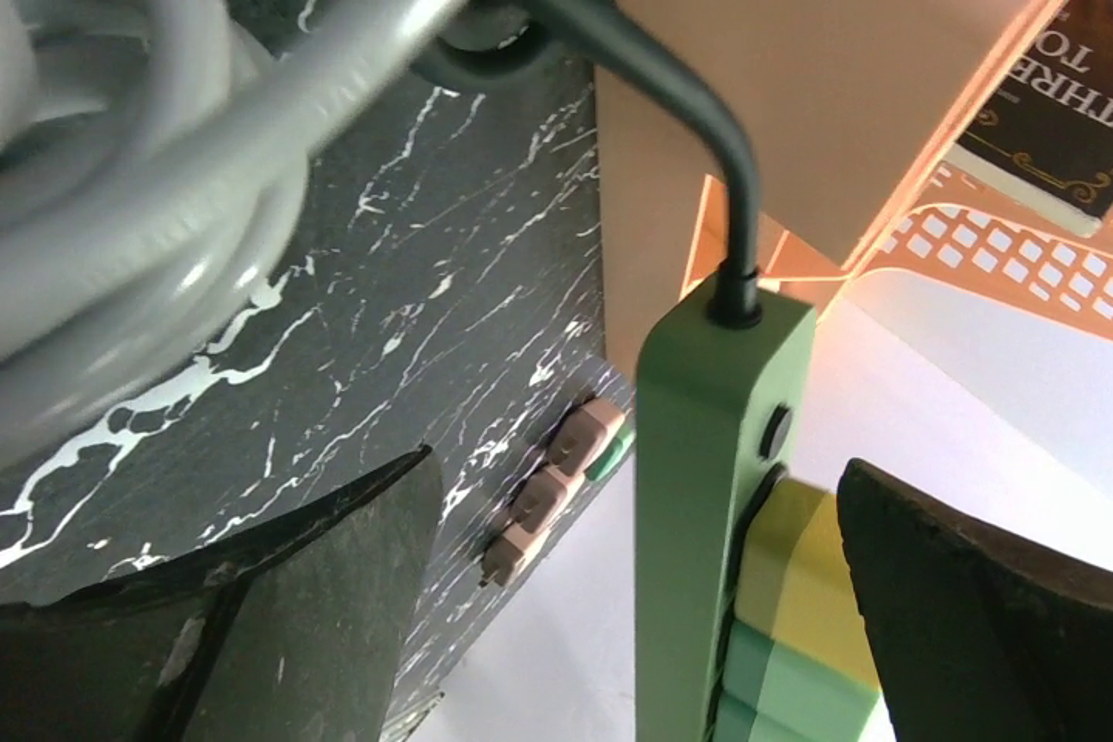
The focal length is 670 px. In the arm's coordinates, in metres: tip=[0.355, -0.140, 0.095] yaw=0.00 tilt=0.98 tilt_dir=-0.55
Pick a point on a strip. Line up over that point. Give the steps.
Strip: at (704, 510)
Where the gripper would land: (379, 253)
Error right in the image: about 0.002 m
Error up in the image: about -0.017 m
Image right, in the arm's axes = (cos(yaw), sin(yaw)) = (cos(0.00), sin(0.00)) = (1.000, 0.000)
Image up, in the arm's axes = (-sin(yaw), cos(yaw)) = (0.000, 1.000)
Move = error right * image right + error up * image up = 0.002 * (1.000, 0.000) + (-0.017) * (0.000, 1.000) = (0.002, -0.017) m
Target = tip + move = (0.355, -0.140) + (0.002, -0.017) = (0.357, -0.157) m
Length of the move = sqrt(0.002^2 + (-0.017)^2) = 0.017 m
Lined up already (within 0.02 m)? 0.017 < 0.02, so yes
